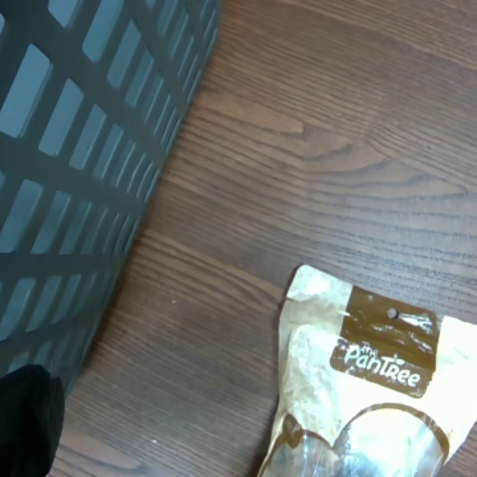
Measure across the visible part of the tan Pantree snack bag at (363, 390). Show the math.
Physical span ~ 14.3 cm
Edges: (278, 369), (476, 419)
Span in pixels = sqrt((476 - 278)**2 + (419 - 369)**2) = 204 px
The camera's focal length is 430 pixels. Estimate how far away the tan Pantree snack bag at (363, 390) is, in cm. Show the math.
Distance = focal length * physical span / span in pixels = 430 * 14.3 / 204 = 30.1 cm
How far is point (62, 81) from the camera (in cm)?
15.1
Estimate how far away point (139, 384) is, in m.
0.325
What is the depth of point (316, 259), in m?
0.324
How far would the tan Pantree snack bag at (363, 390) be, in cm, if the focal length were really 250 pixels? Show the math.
Distance = focal length * physical span / span in pixels = 250 * 14.3 / 204 = 17.5 cm
